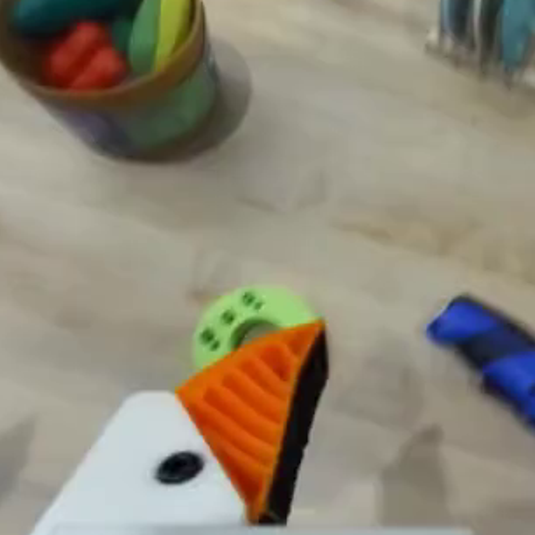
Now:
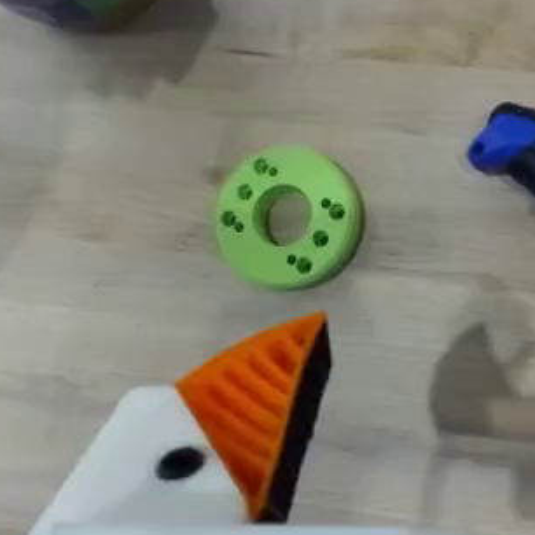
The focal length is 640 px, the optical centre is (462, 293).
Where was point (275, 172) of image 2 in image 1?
[259, 306]
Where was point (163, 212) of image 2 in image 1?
[143, 319]
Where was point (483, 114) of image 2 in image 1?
[444, 298]
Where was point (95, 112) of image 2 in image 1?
[105, 221]
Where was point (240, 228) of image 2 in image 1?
[215, 346]
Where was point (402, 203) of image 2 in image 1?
[361, 355]
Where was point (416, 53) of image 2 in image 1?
[398, 238]
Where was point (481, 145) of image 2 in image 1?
[439, 324]
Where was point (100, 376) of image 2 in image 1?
[33, 460]
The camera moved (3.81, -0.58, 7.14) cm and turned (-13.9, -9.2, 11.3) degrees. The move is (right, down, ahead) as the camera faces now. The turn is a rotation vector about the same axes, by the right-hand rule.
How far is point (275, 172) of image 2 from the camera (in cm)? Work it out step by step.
In image 1: (259, 306)
Lens distortion: small
With the camera's turn undone = (259, 306) rotated by (13.9, 9.2, -11.3) degrees = (356, 181)
Shift in x = 356 − 275 = 81 px
Pixels from centre = 356 − 462 = -106 px
Depth = (focal length × move right − pixels from centre × move ahead) / shift = (640 × 3.81 − (-106) × 7.14) / 81 = (2438.4 − (-756.84)) / 81 = 3195.24 / 81 = 39.4 cm
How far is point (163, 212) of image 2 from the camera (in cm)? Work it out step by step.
In image 1: (143, 319)
Lens distortion: small
With the camera's turn undone = (143, 319) rotated by (13.9, 9.2, -11.3) degrees = (256, 216)
Shift in x = 256 − 163 = 93 px
Pixels from centre = 256 − 462 = -206 px
Depth = (focal length × move right − pixels from centre × move ahead) / shift = (640 × 3.81 − (-206) × 7.14) / 93 = (2438.4 − (-1470.84)) / 93 = 3909.24 / 93 = 42.0 cm
